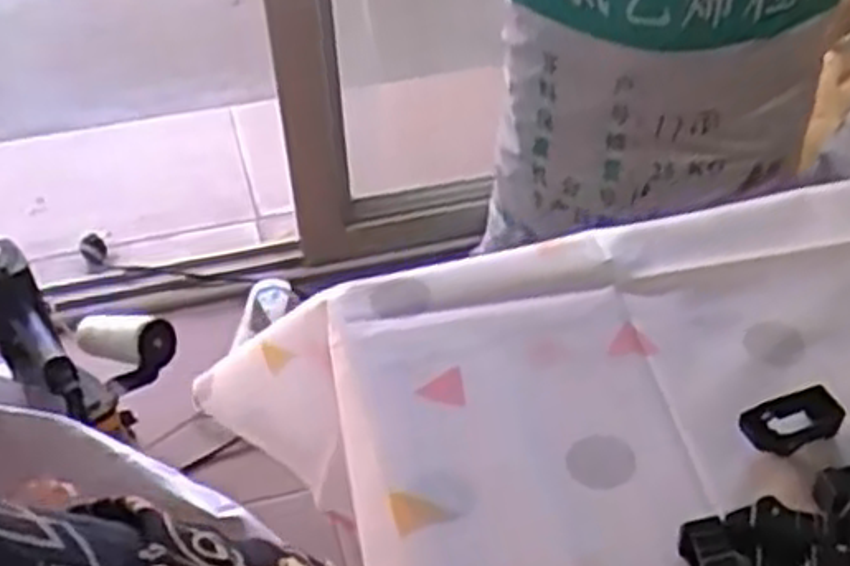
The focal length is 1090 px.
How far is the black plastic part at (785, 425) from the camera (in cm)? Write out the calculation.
Opposite edges: (747, 440), (839, 402)
Real size ≈ 4.8 cm
Apparent size = √((839 − 747)² + (440 − 402)²) = 100 px
Distance from the camera = focal length × real size / apparent size = 1090 × 4.8 / 100 = 52.3 cm
